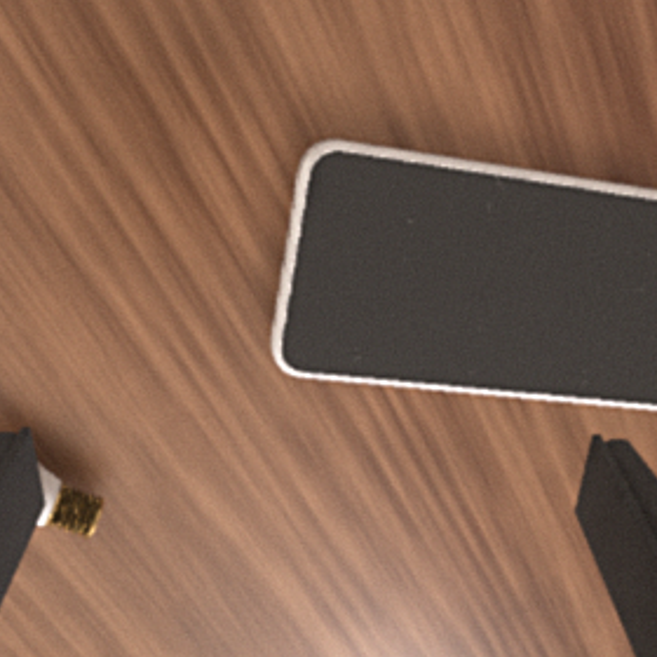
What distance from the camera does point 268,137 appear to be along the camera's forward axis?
226 millimetres

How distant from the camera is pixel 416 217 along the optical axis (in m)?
0.233

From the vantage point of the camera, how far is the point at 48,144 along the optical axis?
0.707ft

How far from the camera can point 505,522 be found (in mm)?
286

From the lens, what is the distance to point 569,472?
283 millimetres

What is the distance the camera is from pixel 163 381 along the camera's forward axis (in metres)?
0.243

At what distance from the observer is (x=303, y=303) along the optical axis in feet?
0.771

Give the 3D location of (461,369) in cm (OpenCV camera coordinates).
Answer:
(4.1, 1.3, 25.2)

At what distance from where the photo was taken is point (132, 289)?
0.763 feet
